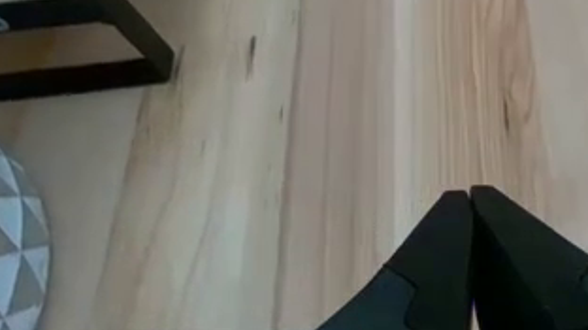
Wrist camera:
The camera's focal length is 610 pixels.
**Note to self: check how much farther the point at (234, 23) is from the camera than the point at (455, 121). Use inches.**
The point at (234, 23) is 1.8 inches farther back.

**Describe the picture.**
A black gripper is above a light wooden surface, with a black angular frame and a round item with a grey and white triangle pattern partly visible at the left.

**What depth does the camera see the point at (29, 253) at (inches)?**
Close to 7.5 inches.

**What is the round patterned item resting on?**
The round patterned item is resting on a wooden surface.

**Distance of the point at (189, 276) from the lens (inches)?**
Estimated at 7.3 inches.

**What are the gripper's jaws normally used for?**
Grasping and holding objects.

